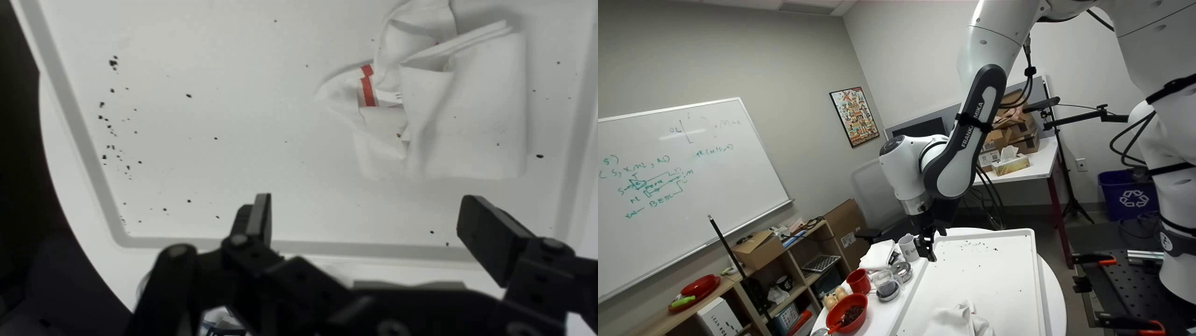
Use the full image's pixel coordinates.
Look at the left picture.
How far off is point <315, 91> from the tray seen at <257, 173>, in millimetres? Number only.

142

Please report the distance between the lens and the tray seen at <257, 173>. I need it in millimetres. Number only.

471

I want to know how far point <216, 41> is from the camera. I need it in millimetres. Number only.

405

